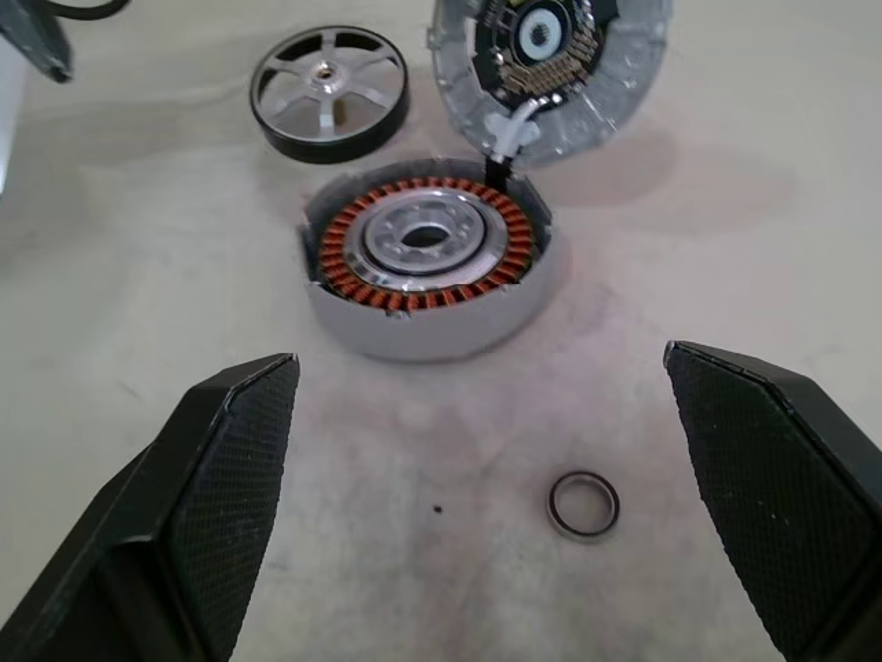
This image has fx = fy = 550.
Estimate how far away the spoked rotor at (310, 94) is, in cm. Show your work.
Real span ≈ 8.4 cm
Opposite edges: (250, 94), (407, 94)
Span in the image = 407 - 250 = 157 px
Distance = focal length · real span / span in the image = 550 · 8.4 / 157 = 29.4 cm
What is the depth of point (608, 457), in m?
0.166
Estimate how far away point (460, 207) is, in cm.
20.8
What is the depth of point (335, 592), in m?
0.151
